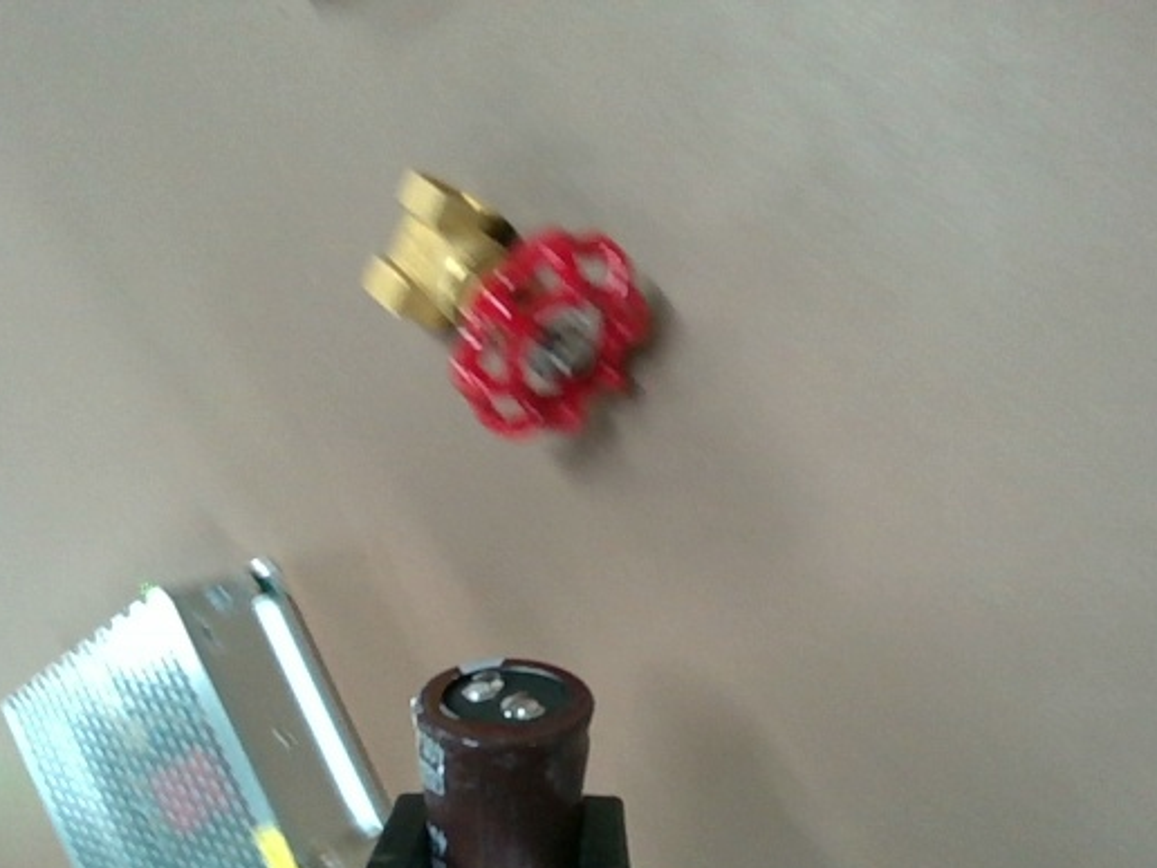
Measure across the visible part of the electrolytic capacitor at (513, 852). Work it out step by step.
Physical span ≈ 2.5 cm
Opposite edges: (431, 852), (579, 852)
Apparent span = 579 − 431 = 148 px
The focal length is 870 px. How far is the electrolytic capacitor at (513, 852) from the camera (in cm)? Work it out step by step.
Distance = focal length × physical span / apparent span = 870 × 2.5 / 148 = 14.7 cm
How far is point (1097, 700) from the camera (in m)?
0.189
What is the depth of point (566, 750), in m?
0.139
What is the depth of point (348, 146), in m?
0.253
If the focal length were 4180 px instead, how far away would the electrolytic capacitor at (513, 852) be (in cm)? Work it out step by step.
Distance = focal length × physical span / apparent span = 4180 × 2.5 / 148 = 70.6 cm
